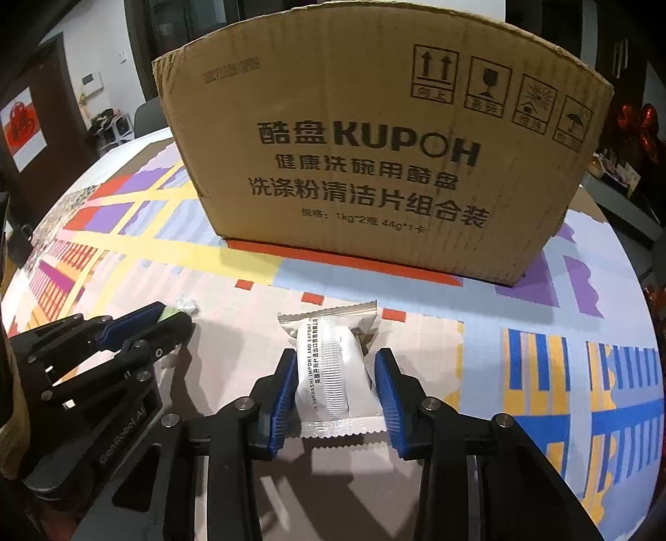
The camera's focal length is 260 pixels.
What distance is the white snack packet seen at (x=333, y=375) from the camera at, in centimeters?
10.2
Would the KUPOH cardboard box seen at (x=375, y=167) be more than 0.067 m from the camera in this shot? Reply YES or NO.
YES.
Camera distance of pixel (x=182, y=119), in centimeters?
10.2
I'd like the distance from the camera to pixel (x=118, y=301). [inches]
6.5
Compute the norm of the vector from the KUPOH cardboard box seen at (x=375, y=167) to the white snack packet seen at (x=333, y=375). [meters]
0.095
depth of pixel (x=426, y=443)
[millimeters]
63
